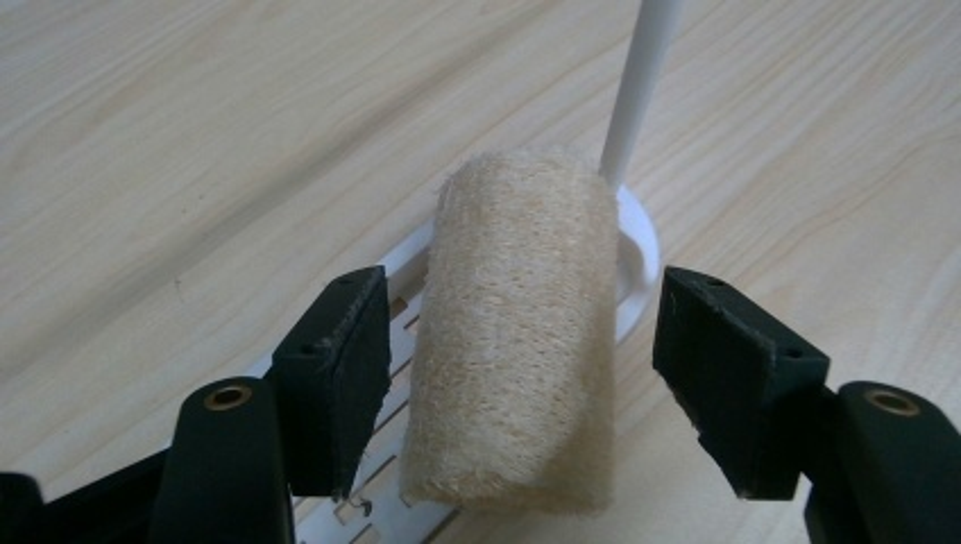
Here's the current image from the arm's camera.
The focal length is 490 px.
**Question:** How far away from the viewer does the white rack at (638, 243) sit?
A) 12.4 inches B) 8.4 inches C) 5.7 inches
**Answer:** C)

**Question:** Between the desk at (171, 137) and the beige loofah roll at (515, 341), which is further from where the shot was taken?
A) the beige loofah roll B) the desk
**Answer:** B)

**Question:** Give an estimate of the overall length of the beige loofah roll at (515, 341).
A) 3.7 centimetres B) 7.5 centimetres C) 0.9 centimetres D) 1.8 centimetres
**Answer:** B)

